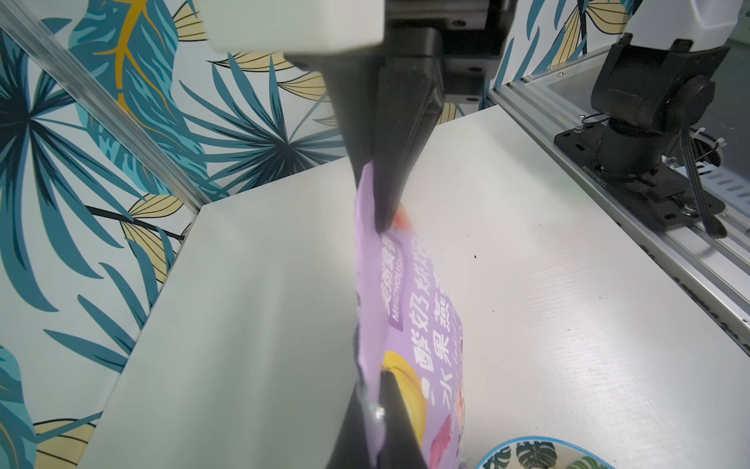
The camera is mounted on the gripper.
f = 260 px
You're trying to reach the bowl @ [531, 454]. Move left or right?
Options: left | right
right
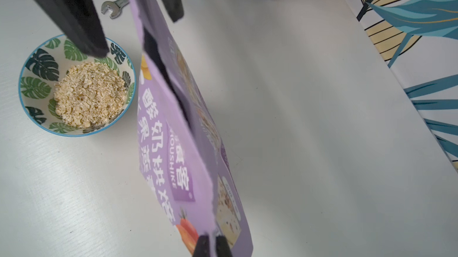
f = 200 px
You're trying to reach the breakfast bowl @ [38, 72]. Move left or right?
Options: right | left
left
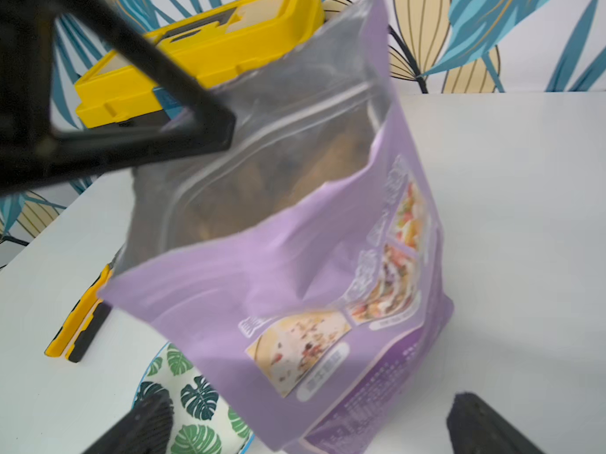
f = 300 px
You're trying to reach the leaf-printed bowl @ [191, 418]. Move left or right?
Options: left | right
left
